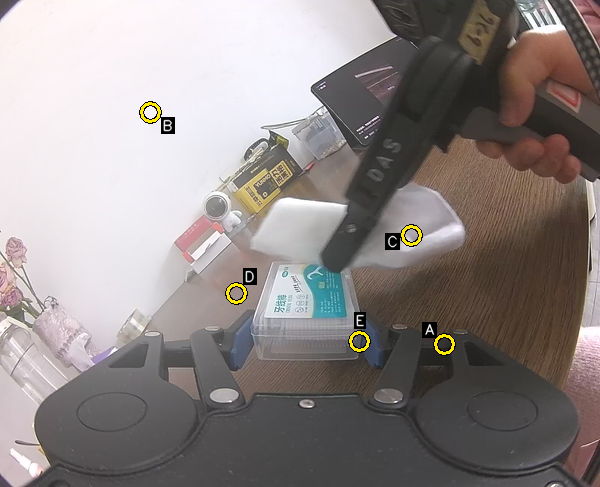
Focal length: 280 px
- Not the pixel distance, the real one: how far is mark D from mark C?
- 265mm
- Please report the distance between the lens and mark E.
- 120mm
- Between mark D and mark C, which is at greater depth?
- mark D
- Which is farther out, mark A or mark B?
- mark B
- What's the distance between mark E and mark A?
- 41mm
